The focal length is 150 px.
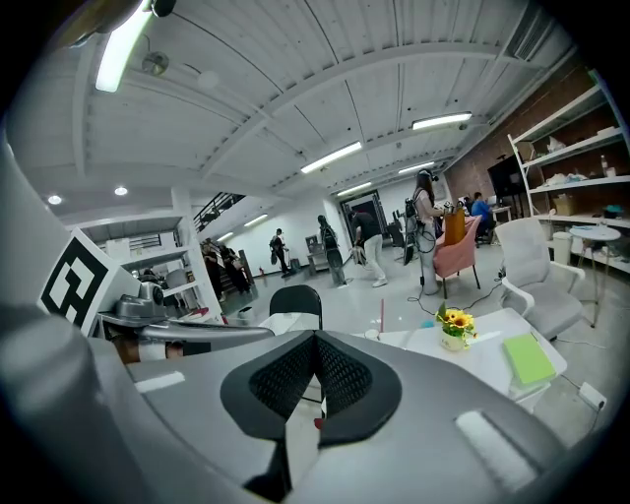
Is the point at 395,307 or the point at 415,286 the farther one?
the point at 415,286

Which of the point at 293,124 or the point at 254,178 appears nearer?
the point at 293,124

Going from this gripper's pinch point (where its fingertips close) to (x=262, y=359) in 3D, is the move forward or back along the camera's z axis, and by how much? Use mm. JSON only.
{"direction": "back", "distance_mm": 40}

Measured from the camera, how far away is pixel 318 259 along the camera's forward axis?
16.268 feet

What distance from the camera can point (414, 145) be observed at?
303.4cm

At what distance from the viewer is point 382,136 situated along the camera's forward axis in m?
2.547

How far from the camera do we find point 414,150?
3317 millimetres

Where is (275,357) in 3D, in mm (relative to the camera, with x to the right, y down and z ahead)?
(-21, 54, 69)

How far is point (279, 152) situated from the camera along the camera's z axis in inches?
96.56

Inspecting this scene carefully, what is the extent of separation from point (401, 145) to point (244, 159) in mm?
3746

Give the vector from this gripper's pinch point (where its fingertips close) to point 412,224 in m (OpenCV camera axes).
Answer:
(1.176, -0.439, 1.471)

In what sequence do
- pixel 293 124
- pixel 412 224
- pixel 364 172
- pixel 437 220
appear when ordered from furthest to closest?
pixel 364 172 > pixel 437 220 > pixel 293 124 > pixel 412 224

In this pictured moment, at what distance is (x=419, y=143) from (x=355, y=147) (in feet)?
8.165

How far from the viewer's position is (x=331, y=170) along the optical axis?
3901mm

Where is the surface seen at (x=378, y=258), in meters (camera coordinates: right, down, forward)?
(1.200, 0.025, 2.701)

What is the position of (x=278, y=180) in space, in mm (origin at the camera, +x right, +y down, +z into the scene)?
(-974, -2009, 3598)

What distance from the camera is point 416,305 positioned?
1.551 meters

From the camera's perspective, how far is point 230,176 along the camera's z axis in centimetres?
268.3

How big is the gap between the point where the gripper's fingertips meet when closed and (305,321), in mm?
946

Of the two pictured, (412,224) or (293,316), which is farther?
(412,224)

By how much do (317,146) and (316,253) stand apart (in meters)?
3.140

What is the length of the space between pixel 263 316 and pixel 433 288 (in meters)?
2.807

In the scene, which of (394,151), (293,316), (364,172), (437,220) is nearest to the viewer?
(293,316)

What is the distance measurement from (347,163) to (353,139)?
116.8 cm

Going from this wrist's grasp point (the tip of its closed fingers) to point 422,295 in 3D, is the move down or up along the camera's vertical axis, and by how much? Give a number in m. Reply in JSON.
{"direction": "down", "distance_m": 0.457}

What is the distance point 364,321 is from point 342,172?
4.247 metres

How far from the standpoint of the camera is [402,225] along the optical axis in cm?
319.9
